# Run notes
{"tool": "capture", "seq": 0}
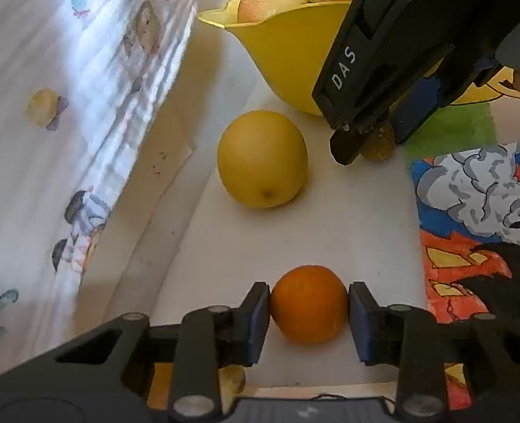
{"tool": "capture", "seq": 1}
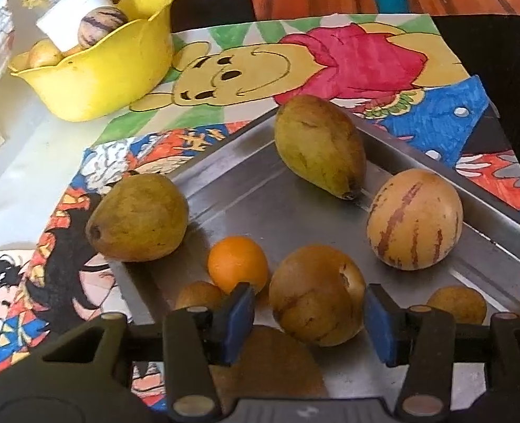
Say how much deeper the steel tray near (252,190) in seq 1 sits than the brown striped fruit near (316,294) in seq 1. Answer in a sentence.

The steel tray near (252,190) in seq 1 sits deeper in the scene than the brown striped fruit near (316,294) in seq 1, by 13.1 cm.

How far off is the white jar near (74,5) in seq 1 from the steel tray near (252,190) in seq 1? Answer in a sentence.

The estimated distance from the white jar near (74,5) in seq 1 to the steel tray near (252,190) in seq 1 is 26.8 cm.

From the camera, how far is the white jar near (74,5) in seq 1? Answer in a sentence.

Seen from the camera, the white jar near (74,5) in seq 1 lies at a depth of 32.1 cm.

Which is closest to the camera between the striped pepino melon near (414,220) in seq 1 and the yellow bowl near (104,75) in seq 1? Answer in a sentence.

In the depth comparison of the striped pepino melon near (414,220) in seq 1 and the yellow bowl near (104,75) in seq 1, the closer one is the striped pepino melon.

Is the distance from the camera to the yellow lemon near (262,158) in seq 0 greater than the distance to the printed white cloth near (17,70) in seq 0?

Yes.

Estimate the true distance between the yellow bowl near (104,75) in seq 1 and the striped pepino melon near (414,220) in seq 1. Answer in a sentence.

Between the yellow bowl near (104,75) in seq 1 and the striped pepino melon near (414,220) in seq 1, the distance is 32.3 cm.

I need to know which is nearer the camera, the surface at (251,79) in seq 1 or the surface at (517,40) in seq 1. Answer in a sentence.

When the surface at (251,79) in seq 1 and the surface at (517,40) in seq 1 are compared by distance to the camera, the closer is the surface at (251,79) in seq 1.

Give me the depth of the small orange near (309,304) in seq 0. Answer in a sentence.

The small orange near (309,304) in seq 0 is at a depth of 14.1 cm.

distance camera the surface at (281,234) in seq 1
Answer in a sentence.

Relative to the camera, the surface at (281,234) in seq 1 sits at a depth of 24.2 cm.

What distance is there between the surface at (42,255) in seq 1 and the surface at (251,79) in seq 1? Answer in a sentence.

From the surface at (42,255) in seq 1 to the surface at (251,79) in seq 1 it is 27.0 cm.

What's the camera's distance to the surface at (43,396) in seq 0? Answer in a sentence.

The depth of the surface at (43,396) in seq 0 is 5.9 cm.

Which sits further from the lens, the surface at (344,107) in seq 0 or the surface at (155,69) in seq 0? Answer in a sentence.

Measured from the camera, the farther of the surface at (155,69) in seq 0 and the surface at (344,107) in seq 0 is the surface at (155,69) in seq 0.

